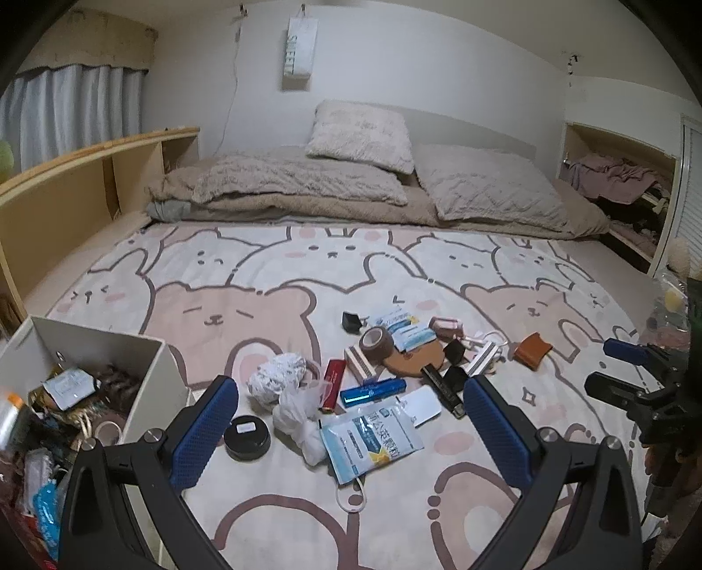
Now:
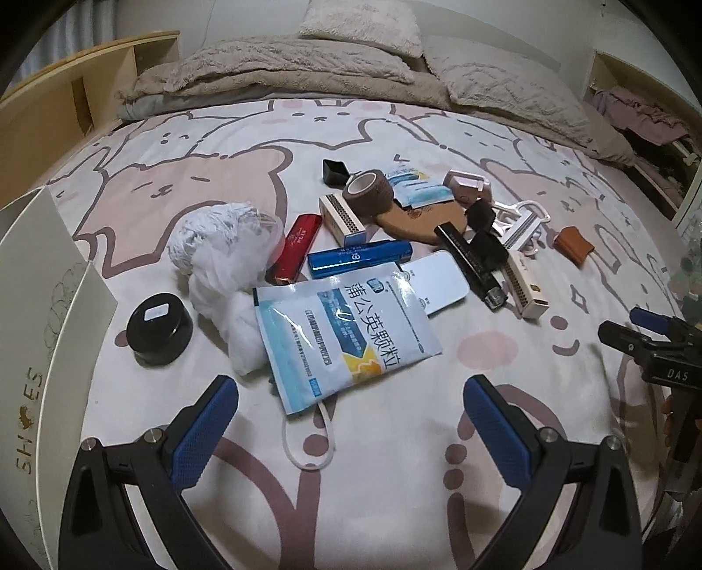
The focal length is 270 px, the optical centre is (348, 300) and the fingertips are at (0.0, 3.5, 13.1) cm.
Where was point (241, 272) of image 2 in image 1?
[309, 409]
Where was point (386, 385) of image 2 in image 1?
[392, 467]
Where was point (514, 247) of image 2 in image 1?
[476, 372]
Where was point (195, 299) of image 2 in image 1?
[280, 423]
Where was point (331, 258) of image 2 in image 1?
[356, 393]
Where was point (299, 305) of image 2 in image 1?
[343, 427]
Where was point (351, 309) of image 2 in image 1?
[371, 427]
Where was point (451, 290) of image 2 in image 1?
[430, 410]
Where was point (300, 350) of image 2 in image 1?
[346, 451]
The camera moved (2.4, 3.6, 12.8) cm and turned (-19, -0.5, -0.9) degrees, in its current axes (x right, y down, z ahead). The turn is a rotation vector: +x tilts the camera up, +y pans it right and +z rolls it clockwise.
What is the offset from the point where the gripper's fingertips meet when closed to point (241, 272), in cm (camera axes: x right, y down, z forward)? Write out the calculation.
Match in image 1: (309, 409)
Lens distortion: small
Corrected for the turn = (309, 409) rotated by (19, 0.5, 0.9) degrees = (313, 313)
Parallax in x = 313 − 241 = 72 px
Pixels from centre = 313 − 348 = -35 px
Depth = (focal length × move right − pixels from centre × move ahead) / parallax = (270 × 2.4 − (-35) × 12.8) / 72 = (648 − (-448)) / 72 = 1096 / 72 = 15.2 cm
Right of the camera ≈ -6.4 cm
Down from the camera ≈ -1.7 cm
Offset = (right, down, depth) − fingertips = (-6.4, -1.7, 15.2) − (0.0, 3.5, 13.1) = (-6.4, -5.2, 2.1) cm
Would closing now pinch that exact spot? no
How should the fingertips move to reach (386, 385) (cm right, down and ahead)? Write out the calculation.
Match in image 1: (392, 467)
Lens distortion: too large to triangulate
Depth ≈ 14.8 cm
Right of the camera ≈ 2.2 cm
Down from the camera ≈ 4.8 cm
Offset = (right, down, depth) − fingertips = (2.2, 4.8, 14.8) − (0.0, 3.5, 13.1) = (2.2, 1.3, 1.7) cm
Would closing now pinch that exact spot? maybe
